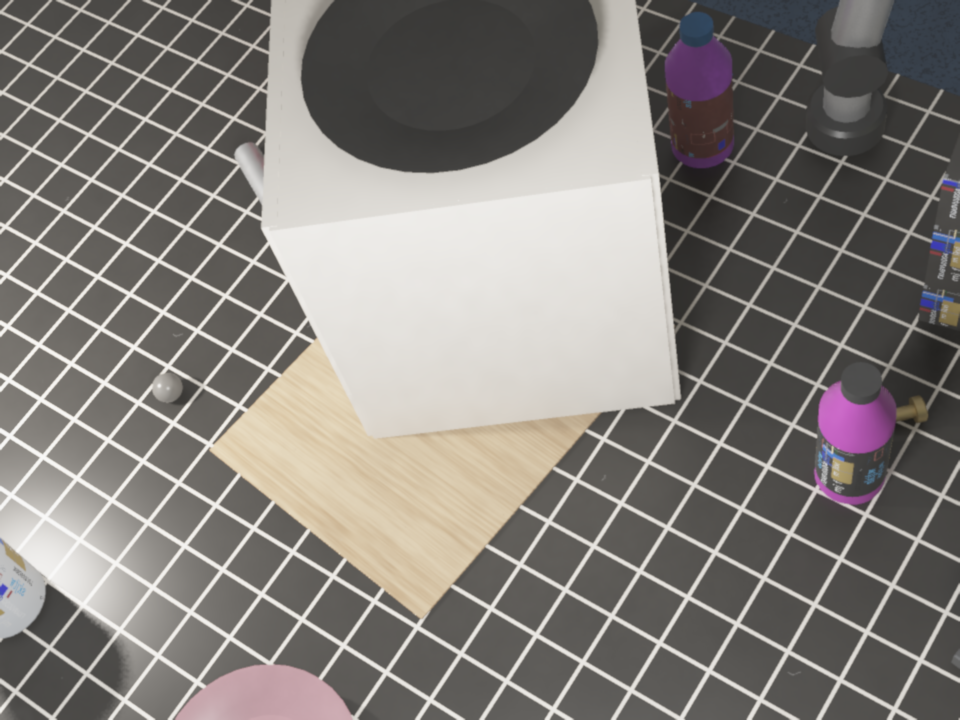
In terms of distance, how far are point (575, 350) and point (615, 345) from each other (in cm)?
3.3

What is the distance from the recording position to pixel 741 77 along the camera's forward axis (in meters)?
1.453

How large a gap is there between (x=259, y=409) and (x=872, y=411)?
568 mm

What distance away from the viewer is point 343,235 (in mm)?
1038

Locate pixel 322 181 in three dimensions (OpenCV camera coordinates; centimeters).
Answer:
(-11.5, -13.0, 104.5)

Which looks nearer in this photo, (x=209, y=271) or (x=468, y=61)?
(x=468, y=61)

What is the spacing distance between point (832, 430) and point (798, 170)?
36.2 centimetres

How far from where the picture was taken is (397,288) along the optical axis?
3.611 feet

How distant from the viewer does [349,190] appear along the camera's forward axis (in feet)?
3.401

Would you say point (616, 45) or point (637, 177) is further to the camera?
point (616, 45)

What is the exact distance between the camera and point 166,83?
1.585 meters

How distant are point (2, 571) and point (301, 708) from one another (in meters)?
0.280

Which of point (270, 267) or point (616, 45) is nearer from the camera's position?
point (616, 45)

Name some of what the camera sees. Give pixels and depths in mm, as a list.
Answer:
- plate (445, 77): 1070 mm

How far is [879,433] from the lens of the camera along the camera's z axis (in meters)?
1.104

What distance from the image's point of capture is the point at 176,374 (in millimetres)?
1386

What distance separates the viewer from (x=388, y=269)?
1078 millimetres

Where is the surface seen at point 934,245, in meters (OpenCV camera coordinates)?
(0.374, -0.094, 1.179)
